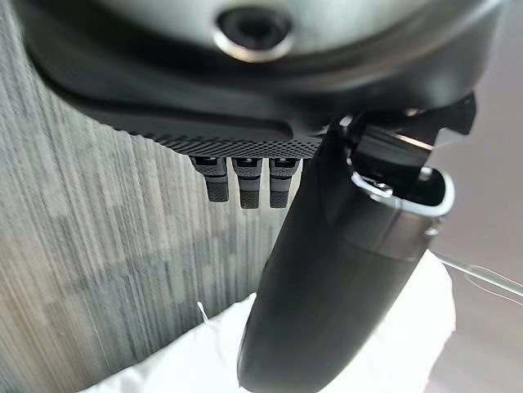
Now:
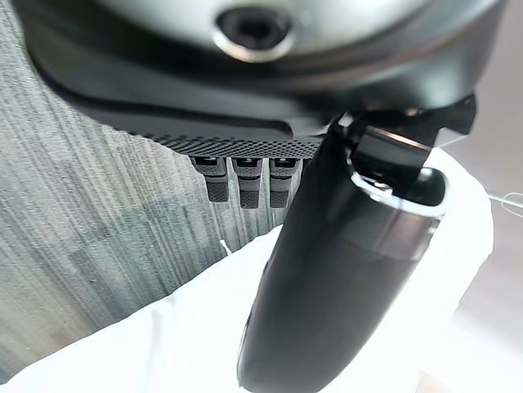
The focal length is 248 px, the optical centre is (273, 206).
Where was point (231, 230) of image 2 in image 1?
[210, 286]
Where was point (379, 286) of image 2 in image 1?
on the gripper
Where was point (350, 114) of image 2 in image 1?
on the gripper
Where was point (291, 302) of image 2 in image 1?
on the gripper
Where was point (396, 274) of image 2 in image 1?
on the gripper
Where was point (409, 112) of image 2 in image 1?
on the gripper
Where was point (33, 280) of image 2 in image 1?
[2, 330]
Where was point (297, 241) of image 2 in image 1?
on the gripper
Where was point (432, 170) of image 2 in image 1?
on the gripper
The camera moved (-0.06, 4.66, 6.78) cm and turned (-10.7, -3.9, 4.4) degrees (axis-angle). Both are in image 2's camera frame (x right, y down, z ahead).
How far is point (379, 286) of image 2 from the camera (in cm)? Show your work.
Same point in image 1: it moves with the camera, so can't triangulate
Depth by eye ≈ 6.4 cm
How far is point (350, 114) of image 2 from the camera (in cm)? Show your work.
Same point in image 1: it moves with the camera, so can't triangulate
Depth by eye ≈ 6.2 cm
